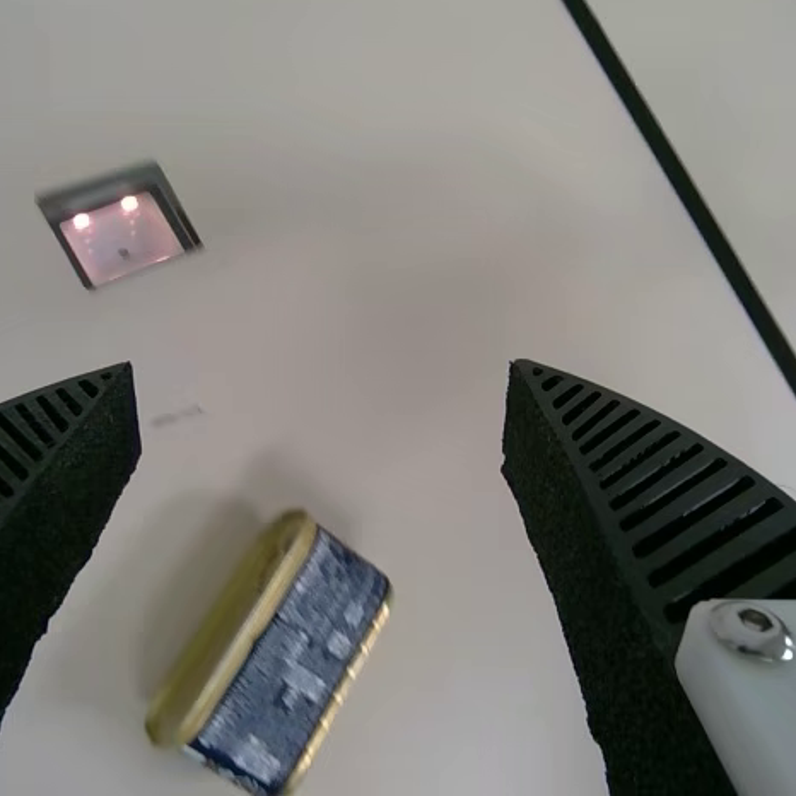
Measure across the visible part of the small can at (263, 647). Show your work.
Actual span ≈ 6.2 cm
Endpoints: (209, 614), (343, 697)
Span in the image = √((343 - 209)² + (697 - 614)²) = 158 px
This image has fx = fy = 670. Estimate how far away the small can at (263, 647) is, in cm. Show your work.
Distance = focal length · actual span / span in the image = 670 · 6.2 / 158 = 26.3 cm
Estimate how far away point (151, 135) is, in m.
0.34
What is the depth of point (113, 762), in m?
0.26
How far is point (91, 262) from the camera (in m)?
0.32
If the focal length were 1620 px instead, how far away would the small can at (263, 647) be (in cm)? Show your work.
Distance = focal length · actual span / span in the image = 1620 · 6.2 / 158 = 63.6 cm
